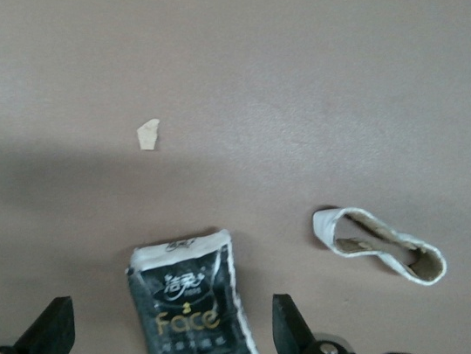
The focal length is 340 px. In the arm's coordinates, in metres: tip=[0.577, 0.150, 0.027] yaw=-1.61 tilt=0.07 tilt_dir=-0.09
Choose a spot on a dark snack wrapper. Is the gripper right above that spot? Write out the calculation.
Dark snack wrapper: pixel (190, 317)
Where the gripper would land: (173, 301)
Offset right in the image ≈ 0.008 m
Offset up in the image ≈ -0.007 m
Image right, in the arm's axes = (cos(yaw), sin(yaw)) = (cos(-1.61), sin(-1.61)) = (-0.039, -0.999)
Image up, in the arm's axes = (-sin(yaw), cos(yaw)) = (0.999, -0.039)
Move = offset right · image right + offset up · image up = 0.008 · (-0.039, -0.999) + (-0.007) · (0.999, -0.039) = (-0.007, -0.008) m
Goal = tip + move = (0.577, 0.150) + (-0.007, -0.008) = (0.570, 0.142) m
Distance to move = √((-0.007)² + (-0.008)²) = 0.011 m
Lined up (within 0.02 m)? 0.011 < 0.02, so yes
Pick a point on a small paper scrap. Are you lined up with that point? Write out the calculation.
Small paper scrap: pixel (146, 134)
Where the gripper would land: (173, 301)
Offset right in the image ≈ -0.015 m
Offset up in the image ≈ 0.083 m
Image right, in the arm's axes = (cos(yaw), sin(yaw)) = (cos(-1.61), sin(-1.61)) = (-0.039, -0.999)
Image up, in the arm's axes = (-sin(yaw), cos(yaw)) = (0.999, -0.039)
Move = offset right · image right + offset up · image up = -0.015 · (-0.039, -0.999) + 0.083 · (0.999, -0.039) = (0.084, 0.012) m
Goal = tip + move = (0.577, 0.150) + (0.084, 0.012) = (0.661, 0.162) m
Distance to move = √(0.084² + 0.012²) = 0.085 m
Lined up (within 0.02 m)? 0.085 ≥ 0.02, so no
